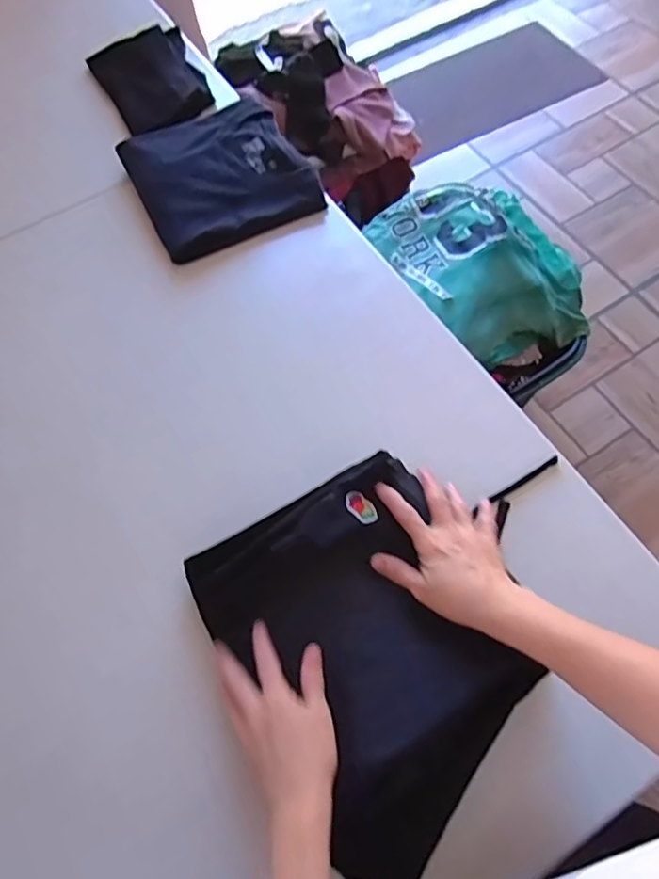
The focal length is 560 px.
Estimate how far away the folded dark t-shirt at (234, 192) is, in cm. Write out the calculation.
Opposite edges: (154, 227), (312, 165)
Actual size ≈ 23.1 cm
Size in the image = √((312 - 154)² + (227 - 165)²) = 170 px
Depth = focal length · actual size / size in the image = 560 · 23.1 / 170 = 76.1 cm
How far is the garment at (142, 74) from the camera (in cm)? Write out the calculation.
Opposite edges: (127, 37), (175, 125)
Actual size ≈ 15.4 cm
Size in the image = √((175 - 127)² + (125 - 37)²) = 100 px
Depth = focal length · actual size / size in the image = 560 · 15.4 / 100 = 86.2 cm
